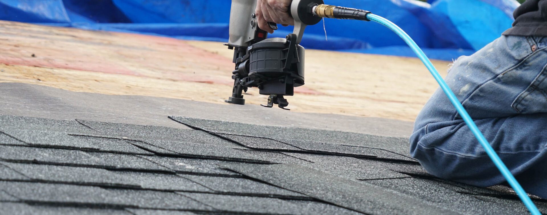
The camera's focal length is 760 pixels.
will need to grip the black hose connector, how wide is it
Answer:
Just about 0.02 meters.
Let me know the depth of the black hose connector.
Answer:
Around 1.41 meters.
